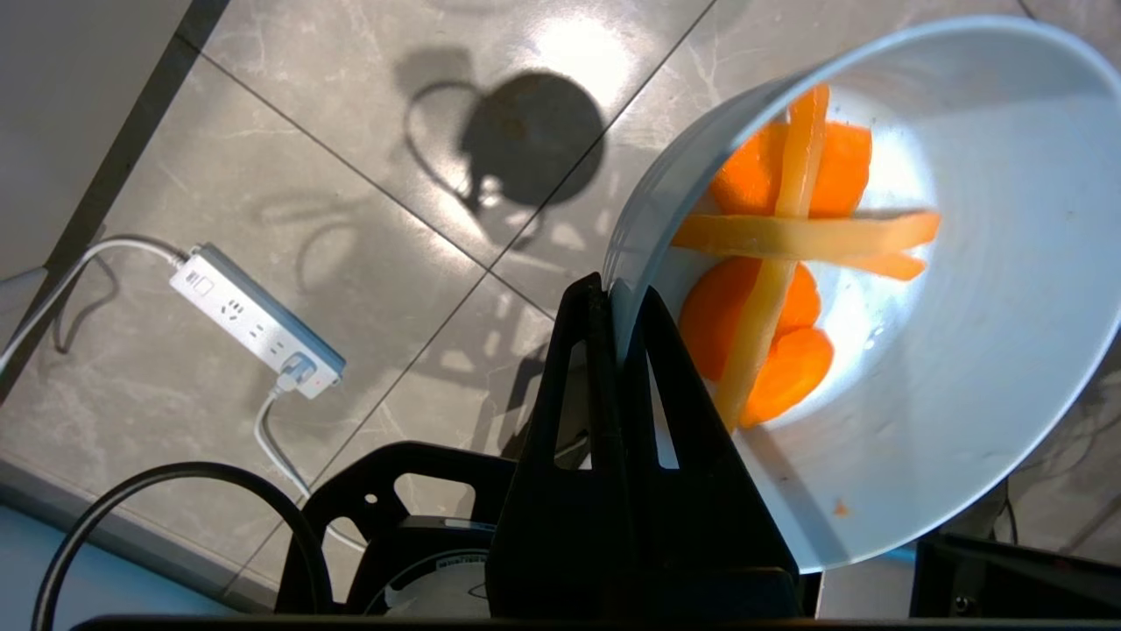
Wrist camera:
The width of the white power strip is 6.3 centimeters.
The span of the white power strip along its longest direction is 20.7 centimeters.
